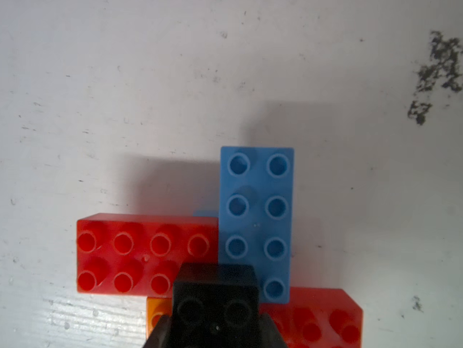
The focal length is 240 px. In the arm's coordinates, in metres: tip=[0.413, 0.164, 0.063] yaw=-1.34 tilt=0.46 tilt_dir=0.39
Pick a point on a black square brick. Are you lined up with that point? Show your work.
Black square brick: at (216, 311)
Going straight down, the gripper lands at: (215, 326)
Gap right in the picture ≈ 0.001 m
Gap up in the picture ≈ 0.012 m
Picture right, in the arm's axes = (cos(yaw), sin(yaw)) = (cos(-1.34), sin(-1.34)) = (0.229, -0.973)
Picture up, in the arm's axes = (-sin(yaw), cos(yaw)) = (0.973, 0.229)
Move = gap right × picture right + gap up × picture up = 0.001 × (0.229, -0.973) + 0.012 × (0.973, 0.229) = (0.012, 0.002) m
New position = tip + move = (0.413, 0.164) + (0.012, 0.002) = (0.425, 0.166) m
Length of the move = √(0.012² + 0.002²) = 0.012 m
Lined up (within 0.02 m)? 0.012 < 0.02, so yes
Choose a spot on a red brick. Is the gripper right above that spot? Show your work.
Red brick: at (146, 253)
Going straight down, the gripper lands at: (215, 326)
Gap right in the picture ≈ -0.033 m
Gap up in the picture ≈ 0.023 m
Picture right, in the arm's axes = (cos(yaw), sin(yaw)) = (cos(-1.34), sin(-1.34)) = (0.229, -0.973)
Picture up, in the arm's axes = (-sin(yaw), cos(yaw)) = (0.973, 0.229)
Move = gap right × picture right + gap up × picture up = -0.033 × (0.229, -0.973) + 0.023 × (0.973, 0.229) = (0.015, 0.037) m
New position = tip + move = (0.413, 0.164) + (0.015, 0.037) = (0.428, 0.201) m
Length of the move = √(0.015² + 0.037²) = 0.040 m
Lined up (within 0.02 m)? 0.040 ≥ 0.02, so no
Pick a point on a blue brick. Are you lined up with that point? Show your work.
Blue brick: at (257, 217)
Going straight down, the gripper lands at: (215, 326)
Gap right in the picture ≈ 0.016 m
Gap up in the picture ≈ 0.039 m
Picture right, in the arm's axes = (cos(yaw), sin(yaw)) = (cos(-1.34), sin(-1.34)) = (0.229, -0.973)
Picture up, in the arm's axes = (-sin(yaw), cos(yaw)) = (0.973, 0.229)
Move = gap right × picture right + gap up × picture up = 0.016 × (0.229, -0.973) + 0.039 × (0.973, 0.229) = (0.042, -0.007) m
New position = tip + move = (0.413, 0.164) + (0.042, -0.007) = (0.455, 0.157) m
Length of the move = √(0.042² + (-0.007)²) = 0.043 m
Lined up (within 0.02 m)? 0.043 ≥ 0.02, so no
